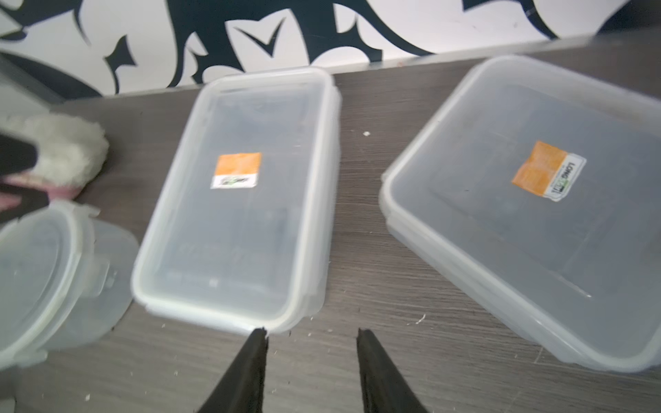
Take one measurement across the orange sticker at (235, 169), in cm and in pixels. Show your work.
Actual size ~ 3.0 cm
Edges: (235, 154), (236, 188)
Size in the image = sqrt((236 - 235)**2 + (188 - 154)**2) = 34 px
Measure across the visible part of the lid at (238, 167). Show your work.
Actual size ~ 20.7 cm
Edges: (211, 326), (255, 73)
Size in the image = sqrt((255 - 211)**2 + (326 - 73)**2) = 257 px
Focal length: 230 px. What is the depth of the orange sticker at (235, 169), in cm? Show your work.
Distance from the camera = focal length * actual size / size in the image = 230 * 3.0 / 34 = 20.3 cm
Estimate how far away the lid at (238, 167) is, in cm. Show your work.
Distance from the camera = focal length * actual size / size in the image = 230 * 20.7 / 257 = 18.5 cm
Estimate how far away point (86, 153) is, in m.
0.35
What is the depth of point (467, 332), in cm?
20.7
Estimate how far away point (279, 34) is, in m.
0.36
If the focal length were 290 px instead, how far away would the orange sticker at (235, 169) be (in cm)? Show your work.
Distance from the camera = focal length * actual size / size in the image = 290 * 3.0 / 34 = 25.6 cm
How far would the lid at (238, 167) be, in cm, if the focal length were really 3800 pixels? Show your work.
Distance from the camera = focal length * actual size / size in the image = 3800 * 20.7 / 257 = 306.1 cm
